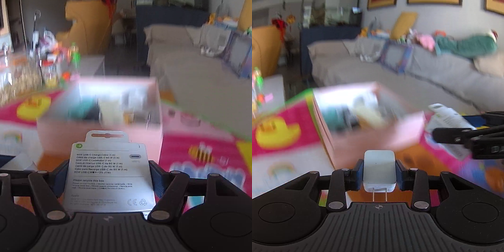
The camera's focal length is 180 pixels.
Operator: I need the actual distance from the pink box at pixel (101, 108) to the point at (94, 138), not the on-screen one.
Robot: 19.9 cm
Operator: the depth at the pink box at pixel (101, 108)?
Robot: 34.4 cm
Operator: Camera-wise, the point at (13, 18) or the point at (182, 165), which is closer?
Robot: the point at (182, 165)
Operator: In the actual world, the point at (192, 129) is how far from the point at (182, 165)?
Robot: 11.0 cm
